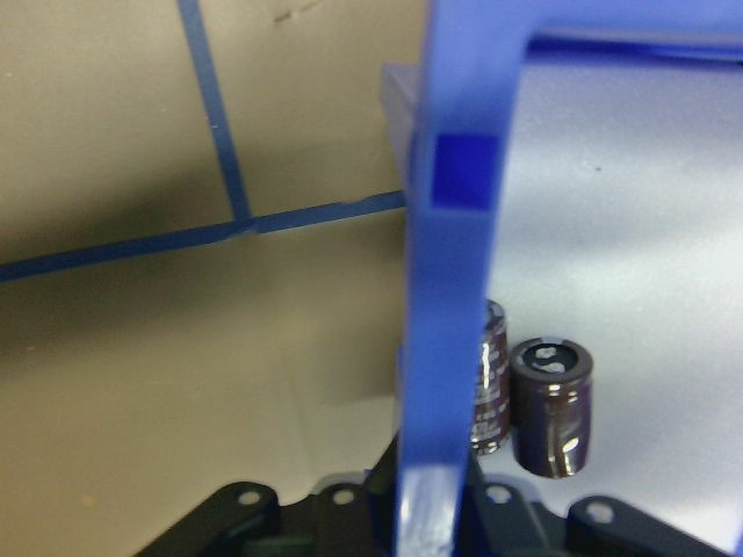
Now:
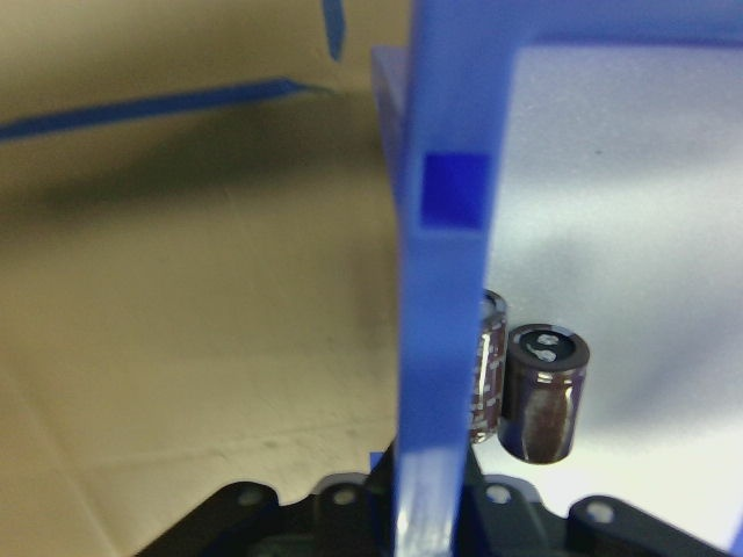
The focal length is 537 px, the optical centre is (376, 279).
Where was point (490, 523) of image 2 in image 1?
on the gripper
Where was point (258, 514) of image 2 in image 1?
on the gripper
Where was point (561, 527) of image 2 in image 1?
on the gripper
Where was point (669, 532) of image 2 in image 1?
on the gripper
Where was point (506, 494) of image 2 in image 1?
on the gripper
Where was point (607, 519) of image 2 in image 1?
on the gripper
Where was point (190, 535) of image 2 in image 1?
on the gripper
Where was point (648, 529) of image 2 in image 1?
on the gripper
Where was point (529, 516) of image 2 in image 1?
on the gripper
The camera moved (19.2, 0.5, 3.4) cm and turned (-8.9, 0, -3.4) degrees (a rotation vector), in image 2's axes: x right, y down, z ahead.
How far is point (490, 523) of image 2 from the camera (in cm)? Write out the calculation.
Same point in image 1: it moves with the camera, so can't triangulate
Depth by eye ≈ 10.1 cm
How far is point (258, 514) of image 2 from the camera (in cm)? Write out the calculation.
Same point in image 1: it moves with the camera, so can't triangulate
Depth by eye ≈ 10.2 cm
